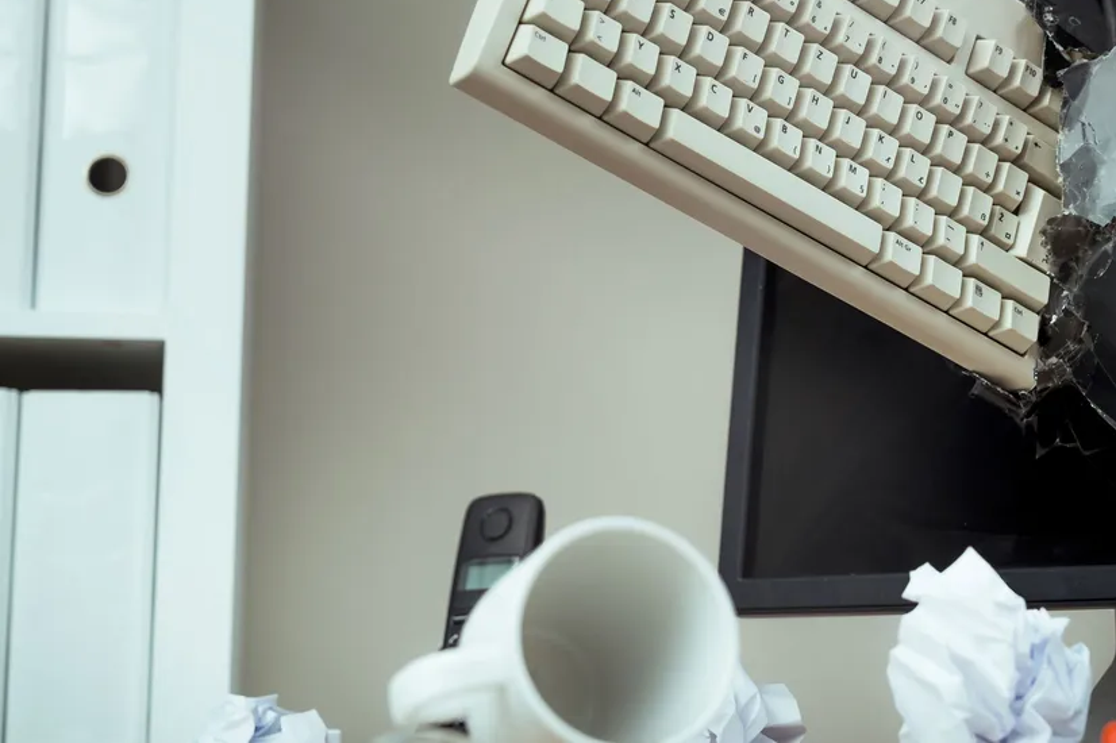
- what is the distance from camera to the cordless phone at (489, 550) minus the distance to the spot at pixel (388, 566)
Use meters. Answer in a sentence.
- My estimate is -0.201 meters.
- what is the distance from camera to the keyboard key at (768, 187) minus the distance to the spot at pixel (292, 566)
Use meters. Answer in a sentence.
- My estimate is -0.226 meters.
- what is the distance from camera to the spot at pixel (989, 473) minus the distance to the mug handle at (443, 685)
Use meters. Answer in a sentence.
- My estimate is 0.396 meters.
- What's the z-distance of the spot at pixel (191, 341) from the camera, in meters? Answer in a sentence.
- The depth is 1.046 meters.
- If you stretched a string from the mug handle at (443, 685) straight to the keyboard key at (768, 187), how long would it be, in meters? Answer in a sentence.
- That's roughly 0.383 meters.
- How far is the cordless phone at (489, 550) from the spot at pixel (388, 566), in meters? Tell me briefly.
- Around 0.224 meters, point to point.
